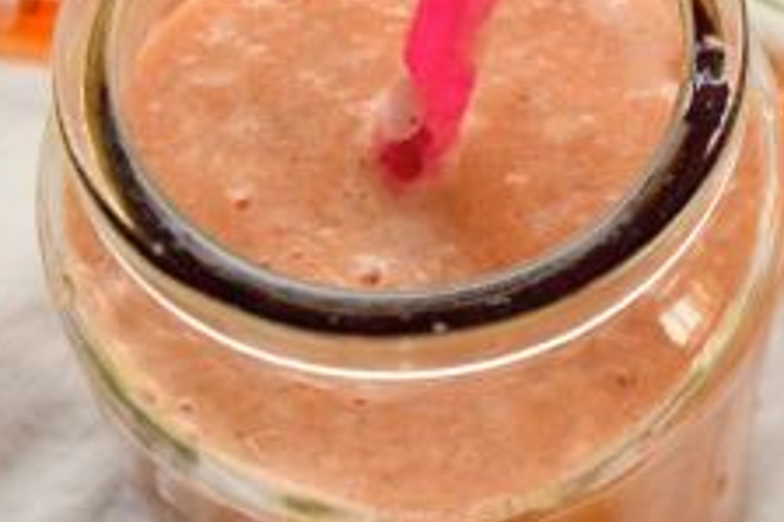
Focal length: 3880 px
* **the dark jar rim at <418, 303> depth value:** 16 inches
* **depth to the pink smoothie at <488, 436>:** 17 inches
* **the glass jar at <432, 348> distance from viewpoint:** 16 inches
